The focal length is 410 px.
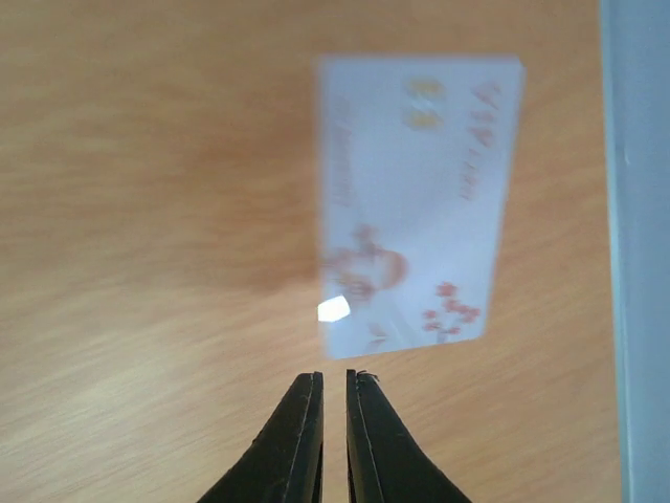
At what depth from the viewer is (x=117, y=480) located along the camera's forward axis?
12.8 centimetres

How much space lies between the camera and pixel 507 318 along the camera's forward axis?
0.452 feet

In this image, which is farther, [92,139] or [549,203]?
[549,203]

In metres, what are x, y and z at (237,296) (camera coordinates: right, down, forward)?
(-0.026, 0.013, 0.113)

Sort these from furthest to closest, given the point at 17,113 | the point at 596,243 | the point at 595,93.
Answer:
1. the point at 596,243
2. the point at 595,93
3. the point at 17,113

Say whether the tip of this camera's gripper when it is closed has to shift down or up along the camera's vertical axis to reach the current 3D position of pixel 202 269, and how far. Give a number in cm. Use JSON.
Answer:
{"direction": "up", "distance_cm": 2.8}

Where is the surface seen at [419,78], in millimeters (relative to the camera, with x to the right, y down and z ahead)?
(22, -42, 102)

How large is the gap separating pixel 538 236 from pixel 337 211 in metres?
0.07

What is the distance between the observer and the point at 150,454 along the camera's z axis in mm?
127

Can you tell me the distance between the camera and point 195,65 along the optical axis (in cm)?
9.0

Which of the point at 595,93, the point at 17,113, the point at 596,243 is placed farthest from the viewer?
the point at 596,243

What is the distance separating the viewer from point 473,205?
4.68 inches

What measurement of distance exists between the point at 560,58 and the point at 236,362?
0.403 feet

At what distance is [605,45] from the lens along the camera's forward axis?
0.361ft

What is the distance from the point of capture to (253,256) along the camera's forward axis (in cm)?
11.0

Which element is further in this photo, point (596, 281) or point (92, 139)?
point (596, 281)

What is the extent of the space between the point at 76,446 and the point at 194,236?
0.07 meters

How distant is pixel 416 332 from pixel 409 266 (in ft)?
0.08

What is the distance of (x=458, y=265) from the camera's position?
0.12 meters

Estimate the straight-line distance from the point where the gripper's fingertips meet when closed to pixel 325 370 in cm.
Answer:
3.4

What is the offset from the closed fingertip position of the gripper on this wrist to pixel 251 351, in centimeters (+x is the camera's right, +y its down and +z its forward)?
(-2.4, -0.4, 2.6)

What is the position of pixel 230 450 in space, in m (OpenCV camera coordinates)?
(-0.033, 0.066, 0.133)

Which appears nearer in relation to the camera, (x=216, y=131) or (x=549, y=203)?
(x=216, y=131)

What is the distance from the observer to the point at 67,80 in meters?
0.09

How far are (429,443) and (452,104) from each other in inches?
4.72

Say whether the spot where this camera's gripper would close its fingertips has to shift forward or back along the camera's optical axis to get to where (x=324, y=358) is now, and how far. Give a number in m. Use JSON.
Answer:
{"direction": "forward", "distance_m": 0.032}
